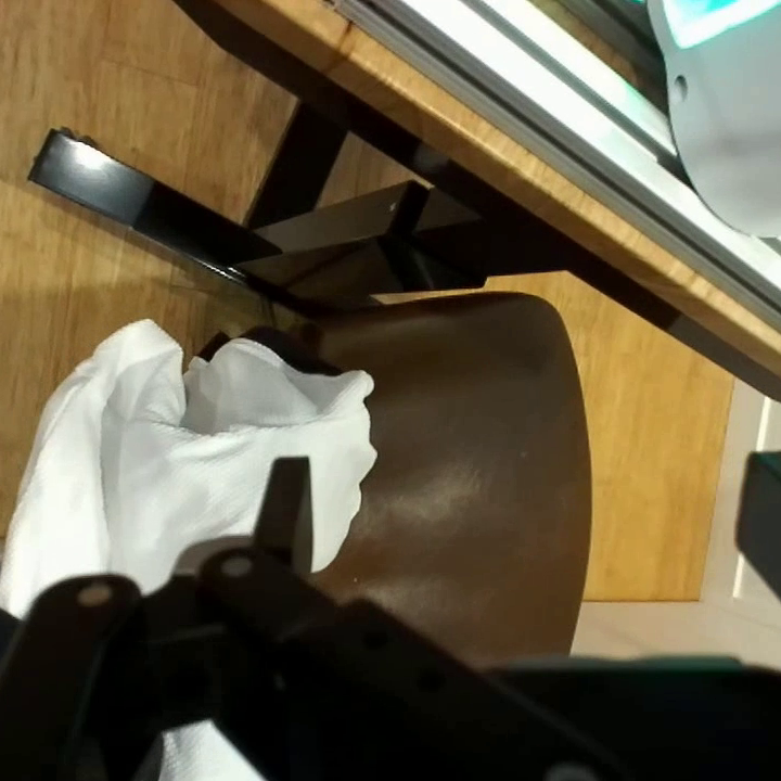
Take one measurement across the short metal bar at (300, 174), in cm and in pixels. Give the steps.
True size ≈ 8.2 cm
Endpoints: (271, 162), (324, 185)
Apparent size = √((324 - 271)² + (185 - 162)²) = 58 px
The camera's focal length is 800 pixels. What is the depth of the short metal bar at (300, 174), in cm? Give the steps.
Depth = focal length × true size / apparent size = 800 × 8.2 / 58 = 113.1 cm
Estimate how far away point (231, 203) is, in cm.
123.8
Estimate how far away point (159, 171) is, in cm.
118.7
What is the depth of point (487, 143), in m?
0.394
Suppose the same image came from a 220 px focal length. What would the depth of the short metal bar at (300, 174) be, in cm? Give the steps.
Depth = focal length × true size / apparent size = 220 × 8.2 / 58 = 31.1 cm
